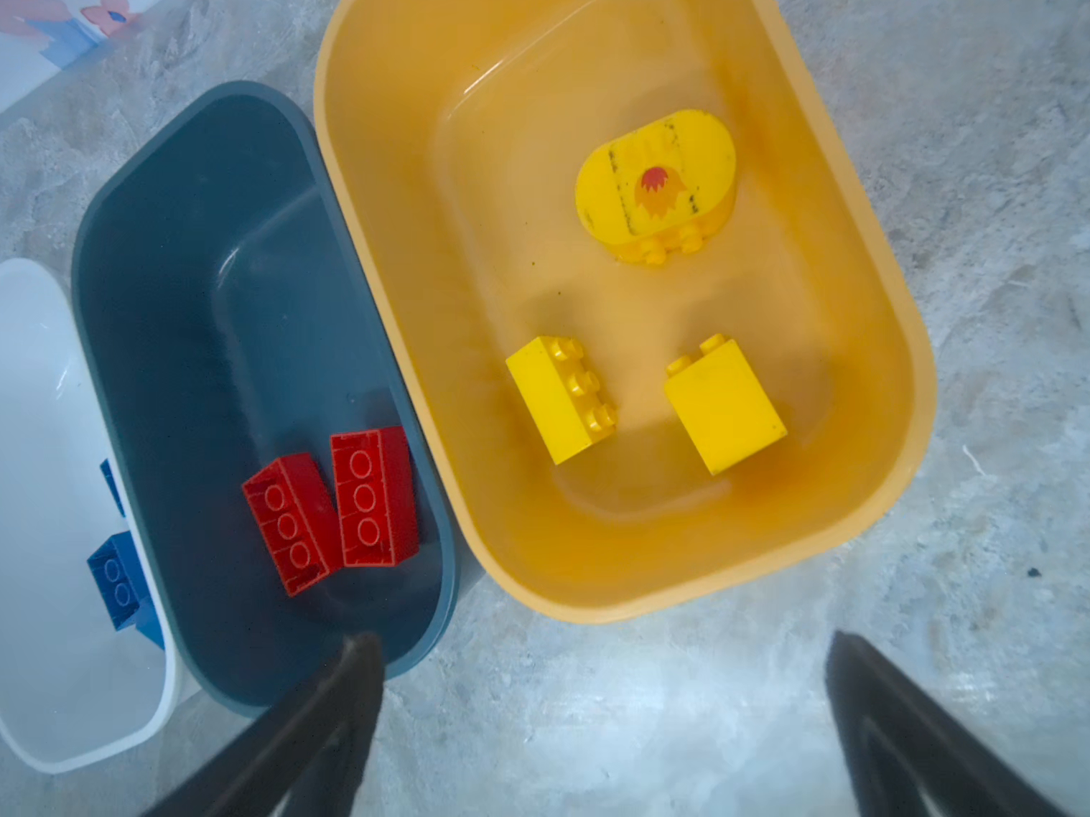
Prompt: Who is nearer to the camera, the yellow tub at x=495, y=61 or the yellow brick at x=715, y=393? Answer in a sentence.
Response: The yellow brick is nearer the lens.

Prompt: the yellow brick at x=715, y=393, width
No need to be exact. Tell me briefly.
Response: roughly 3 centimetres

